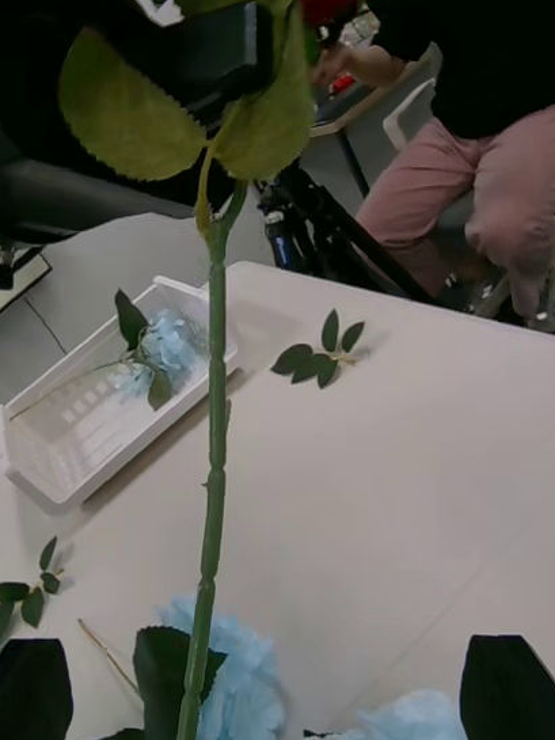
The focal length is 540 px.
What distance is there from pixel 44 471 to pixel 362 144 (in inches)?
60.87

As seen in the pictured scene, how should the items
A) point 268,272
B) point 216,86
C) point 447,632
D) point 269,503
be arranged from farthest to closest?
point 268,272
point 269,503
point 447,632
point 216,86

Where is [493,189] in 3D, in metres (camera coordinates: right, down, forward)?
(0.493, -0.413, 1.253)

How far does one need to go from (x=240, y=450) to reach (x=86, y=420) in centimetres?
40.1

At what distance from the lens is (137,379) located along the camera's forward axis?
922 mm

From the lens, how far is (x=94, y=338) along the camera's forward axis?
926 mm

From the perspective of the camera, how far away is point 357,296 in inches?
31.20

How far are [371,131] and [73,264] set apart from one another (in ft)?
4.76

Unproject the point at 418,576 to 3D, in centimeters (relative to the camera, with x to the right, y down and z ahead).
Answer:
(11.0, 16.1, 41.5)

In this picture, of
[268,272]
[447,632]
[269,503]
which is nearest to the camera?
[447,632]

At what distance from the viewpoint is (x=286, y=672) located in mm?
406

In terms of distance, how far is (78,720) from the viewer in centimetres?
46.4

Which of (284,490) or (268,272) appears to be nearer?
(284,490)

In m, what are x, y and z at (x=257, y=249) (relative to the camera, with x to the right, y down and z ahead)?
(-0.113, -0.656, 2.930)

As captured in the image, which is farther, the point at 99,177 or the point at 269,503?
the point at 269,503

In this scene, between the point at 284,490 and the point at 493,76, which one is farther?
the point at 493,76

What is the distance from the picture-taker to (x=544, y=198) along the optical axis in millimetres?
1189

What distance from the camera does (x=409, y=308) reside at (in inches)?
27.57

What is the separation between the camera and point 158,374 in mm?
864

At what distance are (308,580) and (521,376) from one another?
0.912ft

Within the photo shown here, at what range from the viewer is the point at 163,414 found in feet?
2.40

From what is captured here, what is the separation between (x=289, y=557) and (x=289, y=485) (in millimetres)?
89

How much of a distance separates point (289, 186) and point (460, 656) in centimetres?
92.3
